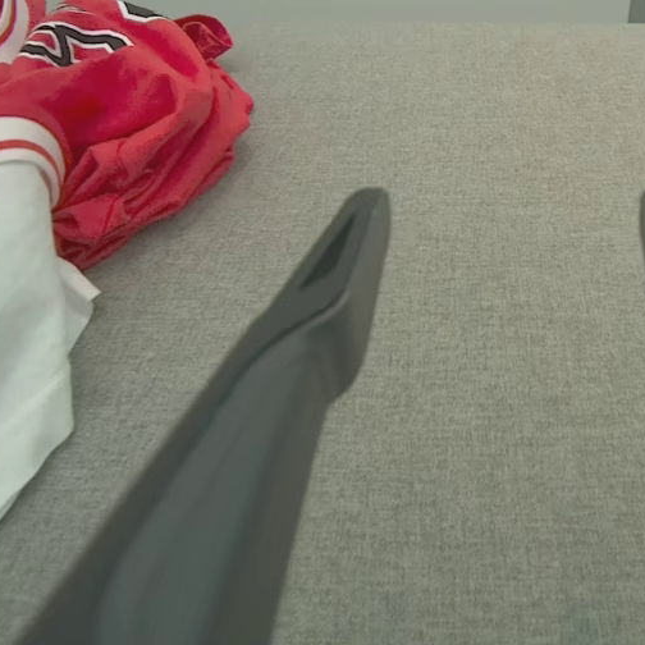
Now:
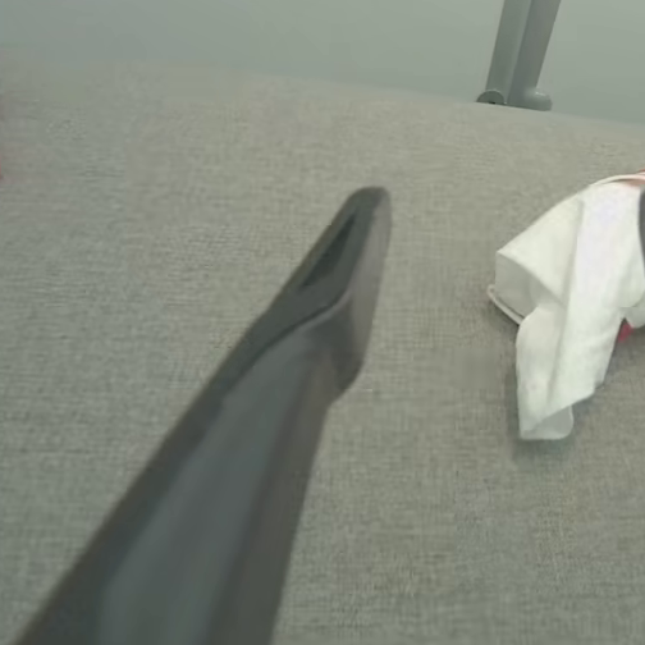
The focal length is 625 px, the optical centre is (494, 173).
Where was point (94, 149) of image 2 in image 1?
[325, 83]
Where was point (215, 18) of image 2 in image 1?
out of view
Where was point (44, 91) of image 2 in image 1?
[270, 46]
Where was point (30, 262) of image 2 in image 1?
[305, 166]
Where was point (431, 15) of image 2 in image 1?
out of view
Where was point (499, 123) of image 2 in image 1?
out of view
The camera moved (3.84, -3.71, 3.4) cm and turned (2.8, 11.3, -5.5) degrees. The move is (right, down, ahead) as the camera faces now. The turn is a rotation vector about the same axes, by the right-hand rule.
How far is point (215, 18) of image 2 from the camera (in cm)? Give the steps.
Match in image 1: out of view, so can't triangulate
Estimated depth: about 70.6 cm
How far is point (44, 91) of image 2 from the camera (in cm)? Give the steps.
Match in image 1: (270, 46)
Lens distortion: too large to triangulate
Estimated depth: about 36.0 cm
